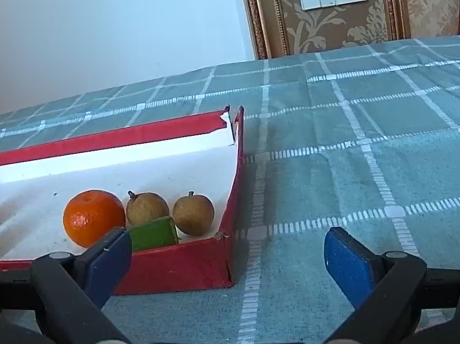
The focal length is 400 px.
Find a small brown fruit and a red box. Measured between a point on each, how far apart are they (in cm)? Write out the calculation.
Small brown fruit: at (192, 215), depth: about 24.0 cm
Red box: at (7, 189), depth: about 37.3 cm
Difference in the image plane: about 21.2 cm
Depth difference = 37.3 - 24.0 = 13.3 cm
Straight-line distance = sqrt(difference in the image plane^2 + depth difference^2) = sqrt(21.2^2 + 13.3^2) = 25.0 cm
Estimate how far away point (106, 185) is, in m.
0.34
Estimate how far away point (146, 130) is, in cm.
37.1
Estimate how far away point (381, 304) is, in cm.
6.9
